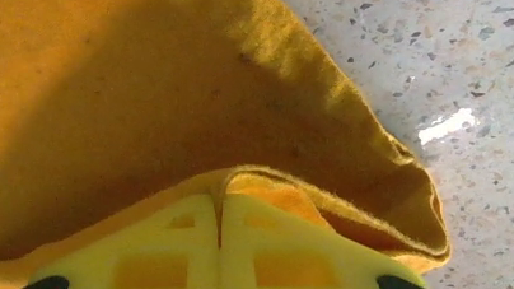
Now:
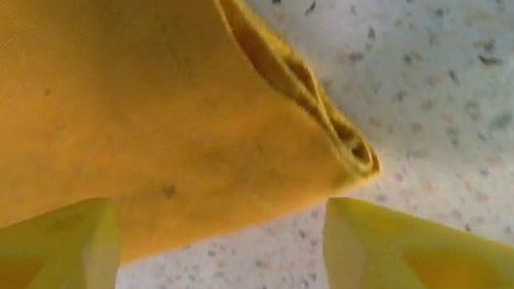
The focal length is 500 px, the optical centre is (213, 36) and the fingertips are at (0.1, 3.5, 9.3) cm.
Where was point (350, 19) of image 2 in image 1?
[396, 71]
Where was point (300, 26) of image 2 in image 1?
[364, 75]
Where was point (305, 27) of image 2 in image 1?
[368, 76]
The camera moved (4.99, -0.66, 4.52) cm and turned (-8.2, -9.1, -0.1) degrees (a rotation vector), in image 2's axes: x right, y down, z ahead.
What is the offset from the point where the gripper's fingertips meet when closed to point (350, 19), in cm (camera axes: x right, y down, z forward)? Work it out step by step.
In image 1: (396, 71)
Lens distortion: small
Without the rotation = (396, 71) rotated by (8.2, 9.1, 0.1) degrees = (493, 0)
Disparity in x = 493 - 350 = 143 px
Pixels from centre = 493 - 213 = 280 px
Depth = (focal length * move right - pixels from centre * move ahead) / disparity = (500 * 4.99 - 280 * 4.52) / 143 = (2495 - 1265.6) / 143 = 1229.4 / 143 = 8.6 cm
Right of the camera = (x - centre x) * depth / focal length = (350 - 213) * 8.6 / 500 = 2.4 cm
Down from the camera = (y - centre y) * depth / focal length = (19 - 36) * 8.6 / 500 = -0.3 cm
Offset = (right, down, depth) - fingertips = (2.4, -0.3, 8.6) - (0.1, 3.5, 9.3) = (2.3, -3.8, -0.7) cm
Between the fingers? no
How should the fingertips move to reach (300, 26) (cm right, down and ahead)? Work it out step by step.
In image 1: (364, 75)
Lens distortion: small
Without the rotation = (364, 75) rotated by (8.2, 9.1, 0.1) degrees = (456, 4)
Disparity in x = 456 - 300 = 156 px
Pixels from centre = 456 - 213 = 243 px
Depth = (focal length * move right - pixels from centre * move ahead) / disparity = (500 * 4.99 - 243 * 4.52) / 156 = (2495 - 1098.36) / 156 = 1396.64 / 156 = 9.0 cm
Right of the camera = (x - centre x) * depth / focal length = (300 - 213) * 9.0 / 500 = 1.6 cm
Down from the camera = (y - centre y) * depth / focal length = (26 - 36) * 9.0 / 500 = -0.2 cm
Offset = (right, down, depth) - fingertips = (1.6, -0.2, 9.0) - (0.1, 3.5, 9.3) = (1.5, -3.7, -0.3) cm
Between the fingers? no
